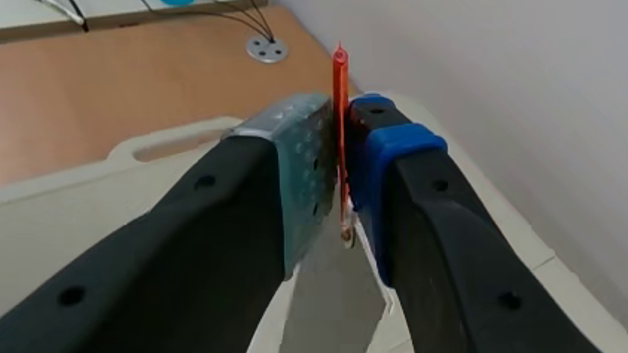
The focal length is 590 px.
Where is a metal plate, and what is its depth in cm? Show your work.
Location: (271, 52)
Opposite edges: (246, 48), (287, 51)
Apparent size = √((287 - 246)² + (51 - 48)²) = 41 px
Real size ≈ 7.4 cm
Distance from the camera = focal length · real size / apparent size = 590 · 7.4 / 41 = 106.5 cm
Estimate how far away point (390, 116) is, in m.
0.116
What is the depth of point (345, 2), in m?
1.012
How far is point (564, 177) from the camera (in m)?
0.746
